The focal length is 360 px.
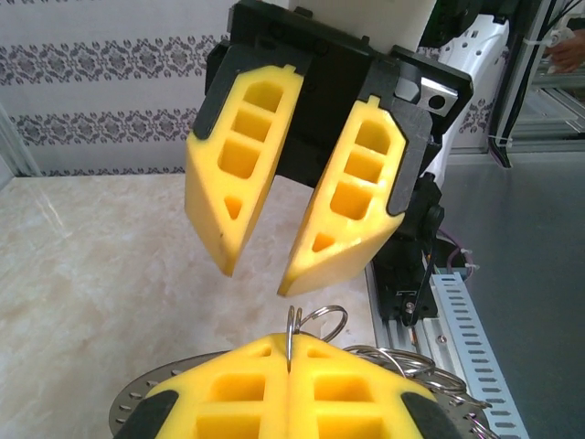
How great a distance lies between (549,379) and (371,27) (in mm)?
427

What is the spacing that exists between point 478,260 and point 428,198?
0.18 metres

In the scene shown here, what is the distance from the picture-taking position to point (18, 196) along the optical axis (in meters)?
0.70

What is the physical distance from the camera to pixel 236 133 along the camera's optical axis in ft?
0.35

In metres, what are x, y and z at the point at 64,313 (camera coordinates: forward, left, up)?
(0.482, 0.301, -0.123)

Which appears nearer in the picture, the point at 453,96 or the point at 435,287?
the point at 453,96

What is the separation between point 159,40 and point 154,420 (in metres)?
0.71

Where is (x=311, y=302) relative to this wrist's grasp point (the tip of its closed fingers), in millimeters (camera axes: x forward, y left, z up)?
(380, -32, -71)

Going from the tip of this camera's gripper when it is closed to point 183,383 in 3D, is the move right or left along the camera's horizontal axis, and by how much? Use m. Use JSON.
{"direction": "left", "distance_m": 0.020}

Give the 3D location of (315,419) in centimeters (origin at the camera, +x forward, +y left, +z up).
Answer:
(5.8, -0.5, -3.2)

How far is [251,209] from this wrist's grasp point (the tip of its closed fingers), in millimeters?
39

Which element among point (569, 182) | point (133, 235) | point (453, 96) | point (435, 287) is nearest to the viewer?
point (453, 96)

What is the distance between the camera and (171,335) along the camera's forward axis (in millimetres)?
448

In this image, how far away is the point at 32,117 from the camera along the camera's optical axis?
750mm

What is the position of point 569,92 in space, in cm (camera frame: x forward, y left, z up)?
(92.2, -73.3, 33.6)

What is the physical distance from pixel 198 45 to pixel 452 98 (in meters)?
0.61

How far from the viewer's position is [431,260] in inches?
17.05

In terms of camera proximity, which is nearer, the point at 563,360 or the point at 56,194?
the point at 563,360

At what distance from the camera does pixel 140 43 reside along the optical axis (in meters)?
0.64

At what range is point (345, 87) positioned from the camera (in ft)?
0.44

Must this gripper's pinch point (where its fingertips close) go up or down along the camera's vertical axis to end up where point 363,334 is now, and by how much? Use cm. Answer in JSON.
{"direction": "down", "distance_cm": 10.1}

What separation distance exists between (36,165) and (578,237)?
106.9 centimetres

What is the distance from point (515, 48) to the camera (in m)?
0.60

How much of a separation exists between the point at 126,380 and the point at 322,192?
40.4 centimetres

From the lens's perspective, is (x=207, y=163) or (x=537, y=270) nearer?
(x=207, y=163)

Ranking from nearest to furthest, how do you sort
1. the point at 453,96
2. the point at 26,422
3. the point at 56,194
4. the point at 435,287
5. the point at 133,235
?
the point at 453,96, the point at 26,422, the point at 435,287, the point at 133,235, the point at 56,194

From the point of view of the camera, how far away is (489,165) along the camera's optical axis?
68.8cm
